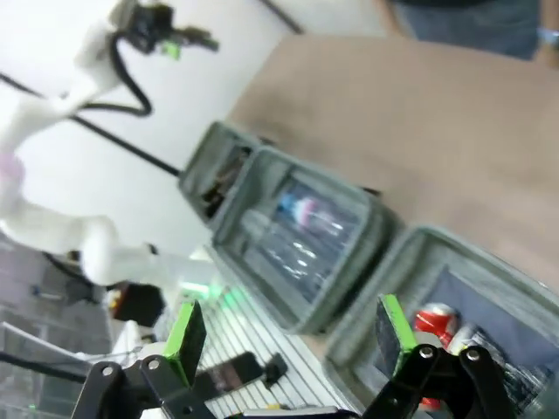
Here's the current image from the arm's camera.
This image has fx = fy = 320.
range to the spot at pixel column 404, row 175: 0.47m.
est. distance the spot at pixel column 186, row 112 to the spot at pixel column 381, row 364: 1.25m.
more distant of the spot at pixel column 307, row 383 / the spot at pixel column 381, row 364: The spot at pixel column 307, row 383.
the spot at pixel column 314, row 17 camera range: 1.32m.
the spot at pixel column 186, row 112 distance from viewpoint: 1.29m.
